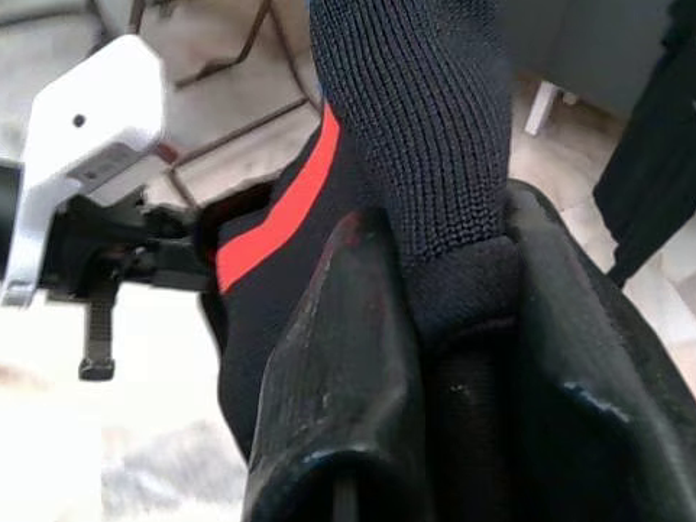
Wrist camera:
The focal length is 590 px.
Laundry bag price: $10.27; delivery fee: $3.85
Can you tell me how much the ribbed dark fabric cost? No, I can't tell what it cost from the photo.
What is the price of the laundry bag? $10.27
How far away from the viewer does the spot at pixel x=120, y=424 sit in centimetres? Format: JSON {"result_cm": 99.3}
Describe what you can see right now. Dark gripper fingers reach in from the bottom, around a piece of dark ribbed fabric, with more dark fabric and a red stripe beside it. On the left is a white and black device with a strap or clamp-like part. Behind them is a pale floor with some thin metal legs, and a dark shape sits at the right.
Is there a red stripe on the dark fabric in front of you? Yes, a red stripe runs across the dark fabric.
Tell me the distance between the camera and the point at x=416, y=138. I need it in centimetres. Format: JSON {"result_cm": 7.1}
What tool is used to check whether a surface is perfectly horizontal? A spirit level
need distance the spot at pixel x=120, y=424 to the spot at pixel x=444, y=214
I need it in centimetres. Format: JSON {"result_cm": 104.1}
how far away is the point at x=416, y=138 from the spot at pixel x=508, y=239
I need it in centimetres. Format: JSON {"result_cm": 1.7}
